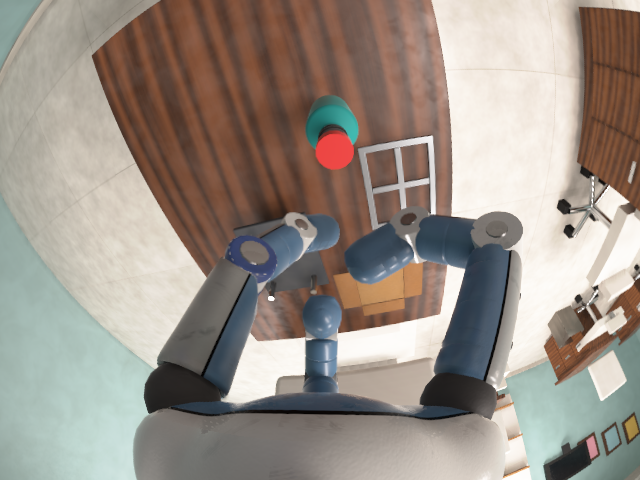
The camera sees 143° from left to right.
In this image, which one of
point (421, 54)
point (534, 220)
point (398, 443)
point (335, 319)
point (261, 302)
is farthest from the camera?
point (534, 220)

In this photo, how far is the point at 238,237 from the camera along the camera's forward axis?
85 mm

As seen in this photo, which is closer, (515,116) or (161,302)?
(515,116)

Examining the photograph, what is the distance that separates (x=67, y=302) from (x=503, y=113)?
438.3 cm

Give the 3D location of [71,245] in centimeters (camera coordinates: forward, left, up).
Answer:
(156.4, 227.0, -5.0)

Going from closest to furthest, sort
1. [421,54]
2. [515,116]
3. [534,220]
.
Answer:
1. [421,54]
2. [515,116]
3. [534,220]

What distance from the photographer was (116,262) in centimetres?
166.2

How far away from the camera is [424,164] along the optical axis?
1.435ft

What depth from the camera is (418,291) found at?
25.53 inches

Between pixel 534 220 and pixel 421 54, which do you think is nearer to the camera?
pixel 421 54

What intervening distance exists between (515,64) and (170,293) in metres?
2.79

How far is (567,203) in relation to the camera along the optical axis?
1.19 m

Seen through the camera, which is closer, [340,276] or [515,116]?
[340,276]

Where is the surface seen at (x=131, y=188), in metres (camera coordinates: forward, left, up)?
(1.260, 1.157, 0.316)

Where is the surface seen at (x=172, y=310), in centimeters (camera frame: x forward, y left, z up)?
(201.2, 134.2, -64.1)

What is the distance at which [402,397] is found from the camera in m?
0.65

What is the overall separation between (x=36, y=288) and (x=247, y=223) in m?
3.27

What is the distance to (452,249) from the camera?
75 mm

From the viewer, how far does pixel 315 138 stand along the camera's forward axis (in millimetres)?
246

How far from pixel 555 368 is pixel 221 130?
4.54 m

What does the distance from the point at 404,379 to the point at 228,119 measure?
2.724 ft

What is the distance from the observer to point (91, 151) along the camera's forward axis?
3.546 ft

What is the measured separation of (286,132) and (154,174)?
0.970 feet
